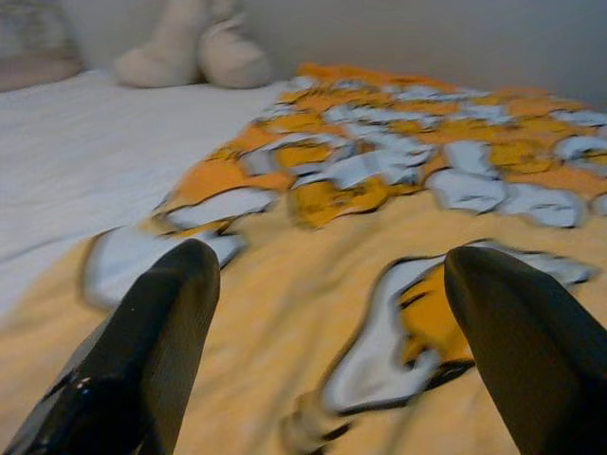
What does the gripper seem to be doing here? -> It seems to be approaching a patterned cloth spread on a bed-like surface, perhaps to handle it.
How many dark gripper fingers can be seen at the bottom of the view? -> Two
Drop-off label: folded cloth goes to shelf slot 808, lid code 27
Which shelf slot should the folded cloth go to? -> Slot 808
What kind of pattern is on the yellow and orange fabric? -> Cartoon-like shapes with dark outlines
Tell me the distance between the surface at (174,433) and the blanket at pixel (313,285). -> approx. 23.9 centimeters
